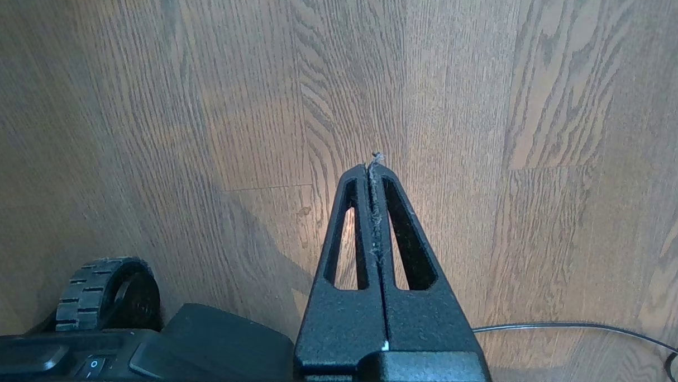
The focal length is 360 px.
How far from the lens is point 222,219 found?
1.659 ft

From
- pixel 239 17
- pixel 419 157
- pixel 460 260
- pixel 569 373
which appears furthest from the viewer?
pixel 569 373

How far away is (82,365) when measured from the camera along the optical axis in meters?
0.347

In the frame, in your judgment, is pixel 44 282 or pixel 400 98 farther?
pixel 44 282

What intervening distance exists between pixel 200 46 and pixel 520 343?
0.639 metres

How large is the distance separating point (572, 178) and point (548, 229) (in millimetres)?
78

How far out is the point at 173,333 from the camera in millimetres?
456

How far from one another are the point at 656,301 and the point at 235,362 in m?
0.636

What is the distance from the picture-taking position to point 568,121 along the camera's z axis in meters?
0.442

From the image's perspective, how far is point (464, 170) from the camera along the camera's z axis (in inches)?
18.39

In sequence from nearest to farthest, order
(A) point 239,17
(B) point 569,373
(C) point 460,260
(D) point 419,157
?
(A) point 239,17 → (D) point 419,157 → (C) point 460,260 → (B) point 569,373

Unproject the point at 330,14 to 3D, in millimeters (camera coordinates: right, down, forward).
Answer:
(-10, -195, 398)

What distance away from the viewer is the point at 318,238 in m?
0.516

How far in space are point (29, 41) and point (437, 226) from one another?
1.792 ft

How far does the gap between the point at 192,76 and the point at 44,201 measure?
0.941ft

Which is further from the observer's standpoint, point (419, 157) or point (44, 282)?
point (44, 282)

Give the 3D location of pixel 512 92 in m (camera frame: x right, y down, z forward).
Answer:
(0.207, -0.117, 0.428)

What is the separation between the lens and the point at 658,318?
0.574m

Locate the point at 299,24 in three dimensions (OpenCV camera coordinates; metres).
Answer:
(-0.045, -0.186, 0.403)

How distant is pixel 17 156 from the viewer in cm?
47.0

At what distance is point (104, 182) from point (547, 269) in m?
0.637

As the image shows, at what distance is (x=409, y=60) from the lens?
415mm

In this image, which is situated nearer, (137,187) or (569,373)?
(137,187)
